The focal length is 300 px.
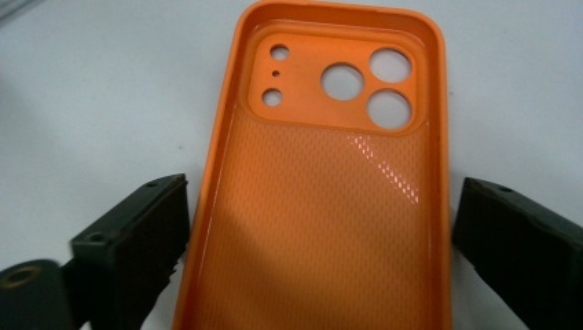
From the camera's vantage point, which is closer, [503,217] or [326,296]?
[503,217]

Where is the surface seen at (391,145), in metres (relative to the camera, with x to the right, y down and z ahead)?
(0.035, -0.007, 0.104)

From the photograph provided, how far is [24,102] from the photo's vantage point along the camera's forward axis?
115mm

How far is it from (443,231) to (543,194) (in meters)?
0.05

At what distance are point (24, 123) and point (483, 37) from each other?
18.3cm

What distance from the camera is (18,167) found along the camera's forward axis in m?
0.11

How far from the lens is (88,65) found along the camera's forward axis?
120 mm

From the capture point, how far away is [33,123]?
0.11m

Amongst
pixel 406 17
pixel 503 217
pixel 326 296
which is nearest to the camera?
pixel 503 217

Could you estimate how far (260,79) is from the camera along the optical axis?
4.43 inches

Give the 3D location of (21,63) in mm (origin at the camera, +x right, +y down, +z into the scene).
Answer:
(-110, -42, 121)

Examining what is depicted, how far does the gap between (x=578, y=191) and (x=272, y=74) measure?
0.11m

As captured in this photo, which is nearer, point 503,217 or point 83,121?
point 503,217

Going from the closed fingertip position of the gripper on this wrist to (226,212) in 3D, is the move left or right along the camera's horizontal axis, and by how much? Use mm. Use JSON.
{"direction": "left", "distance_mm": 30}

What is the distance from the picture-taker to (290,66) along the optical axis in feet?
0.37

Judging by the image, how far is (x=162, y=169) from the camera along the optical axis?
0.10 metres

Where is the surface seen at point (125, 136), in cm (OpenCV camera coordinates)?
(-6.1, -1.1, 11.0)

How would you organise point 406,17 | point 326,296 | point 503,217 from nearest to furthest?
1. point 503,217
2. point 326,296
3. point 406,17

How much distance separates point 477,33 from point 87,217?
0.16 metres

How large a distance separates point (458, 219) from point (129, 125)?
11.4 cm

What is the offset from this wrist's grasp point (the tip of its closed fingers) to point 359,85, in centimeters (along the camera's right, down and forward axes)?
(1.7, -3.9, 0.1)

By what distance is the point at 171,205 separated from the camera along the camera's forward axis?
0.07 m

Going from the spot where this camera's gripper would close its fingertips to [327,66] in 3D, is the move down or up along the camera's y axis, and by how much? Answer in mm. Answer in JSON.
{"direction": "up", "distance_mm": 46}

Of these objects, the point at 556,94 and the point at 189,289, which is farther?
the point at 556,94

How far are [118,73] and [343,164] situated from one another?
3.75 inches

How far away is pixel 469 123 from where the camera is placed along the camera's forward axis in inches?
4.25

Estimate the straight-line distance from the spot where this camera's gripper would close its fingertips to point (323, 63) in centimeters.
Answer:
4.7
